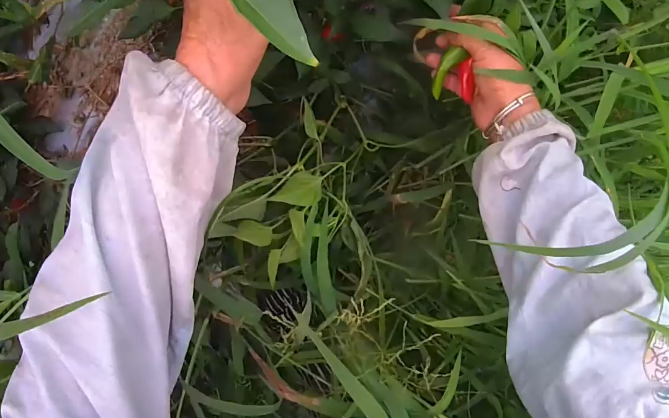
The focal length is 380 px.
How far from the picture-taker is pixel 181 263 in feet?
0.591

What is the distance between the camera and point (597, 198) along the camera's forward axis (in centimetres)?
23.6

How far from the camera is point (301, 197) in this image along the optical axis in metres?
0.354

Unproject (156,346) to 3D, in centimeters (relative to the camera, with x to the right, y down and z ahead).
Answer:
(-8.7, 6.8, 16.1)

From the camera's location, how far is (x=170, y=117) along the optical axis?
16.4 centimetres

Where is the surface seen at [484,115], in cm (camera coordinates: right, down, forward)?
(13.3, -8.2, 31.4)

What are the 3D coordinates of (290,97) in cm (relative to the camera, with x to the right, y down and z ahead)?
(-5.7, -13.8, 46.1)

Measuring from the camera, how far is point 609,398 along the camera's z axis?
150mm

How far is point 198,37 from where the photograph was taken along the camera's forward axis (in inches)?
6.89

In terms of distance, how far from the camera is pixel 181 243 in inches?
6.89

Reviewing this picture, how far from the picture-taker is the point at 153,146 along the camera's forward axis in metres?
0.159

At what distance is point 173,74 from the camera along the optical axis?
0.565ft
